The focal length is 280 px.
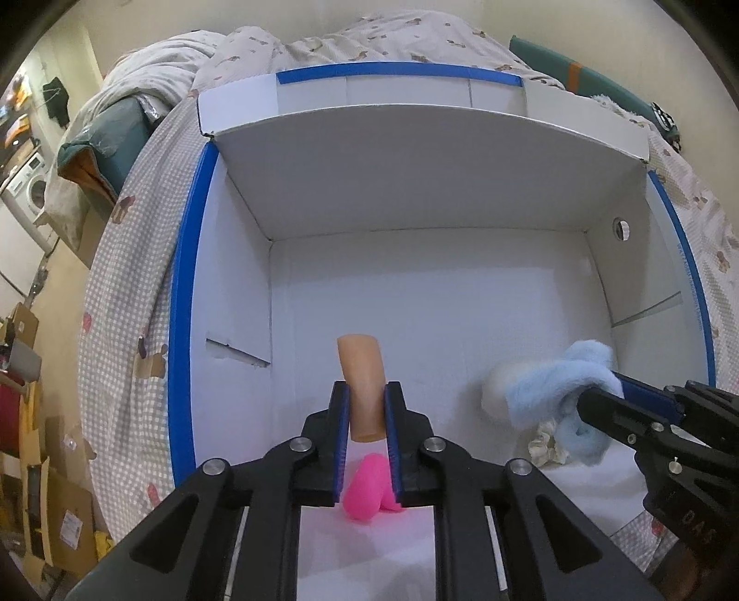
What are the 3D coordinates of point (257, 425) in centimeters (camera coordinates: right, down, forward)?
(-7.0, 7.1, 16.4)

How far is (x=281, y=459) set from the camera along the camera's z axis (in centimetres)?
7.0

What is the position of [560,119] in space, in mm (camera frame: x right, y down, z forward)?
(240, -241, 227)

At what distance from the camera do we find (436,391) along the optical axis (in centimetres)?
19.9

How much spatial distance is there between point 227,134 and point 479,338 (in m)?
0.22

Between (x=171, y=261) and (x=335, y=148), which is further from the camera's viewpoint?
(x=171, y=261)

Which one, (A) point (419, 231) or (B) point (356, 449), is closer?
(B) point (356, 449)

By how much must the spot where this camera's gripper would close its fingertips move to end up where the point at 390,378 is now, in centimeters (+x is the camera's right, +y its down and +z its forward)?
(1.8, 1.2, 7.2)

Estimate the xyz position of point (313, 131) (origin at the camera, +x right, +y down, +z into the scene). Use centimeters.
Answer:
(-2.9, -10.0, 13.1)

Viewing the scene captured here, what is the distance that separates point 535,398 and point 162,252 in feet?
1.20

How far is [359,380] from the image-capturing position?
0.12 m

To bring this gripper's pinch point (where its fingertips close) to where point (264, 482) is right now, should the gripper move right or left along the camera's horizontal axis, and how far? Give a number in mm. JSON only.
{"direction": "left", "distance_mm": 26}

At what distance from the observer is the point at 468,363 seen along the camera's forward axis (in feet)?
0.67

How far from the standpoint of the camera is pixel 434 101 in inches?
11.23

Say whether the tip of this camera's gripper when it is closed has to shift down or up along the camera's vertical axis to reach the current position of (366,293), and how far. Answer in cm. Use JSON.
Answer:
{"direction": "up", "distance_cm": 5.1}

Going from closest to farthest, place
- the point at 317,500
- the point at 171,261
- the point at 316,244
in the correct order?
the point at 317,500 → the point at 316,244 → the point at 171,261

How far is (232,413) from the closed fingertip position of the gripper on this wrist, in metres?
0.07

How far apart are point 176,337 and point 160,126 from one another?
466 mm

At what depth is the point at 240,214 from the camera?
17.0 cm

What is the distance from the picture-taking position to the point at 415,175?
174 mm

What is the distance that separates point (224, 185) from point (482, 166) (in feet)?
0.55

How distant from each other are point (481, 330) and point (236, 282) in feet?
0.59

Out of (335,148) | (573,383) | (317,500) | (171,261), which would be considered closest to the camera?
(317,500)

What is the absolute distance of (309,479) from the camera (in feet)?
0.22

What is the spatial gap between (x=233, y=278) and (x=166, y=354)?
5.73 inches

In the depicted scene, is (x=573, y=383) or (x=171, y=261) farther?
(x=171, y=261)

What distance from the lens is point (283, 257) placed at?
23.2cm
